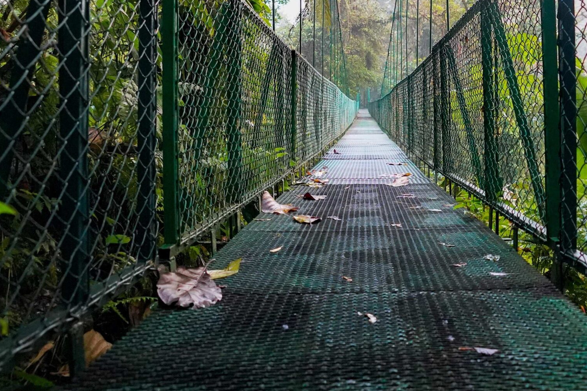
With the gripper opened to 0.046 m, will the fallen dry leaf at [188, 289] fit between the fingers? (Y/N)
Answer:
N
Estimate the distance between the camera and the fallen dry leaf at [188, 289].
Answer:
Its depth is about 1.87 m.
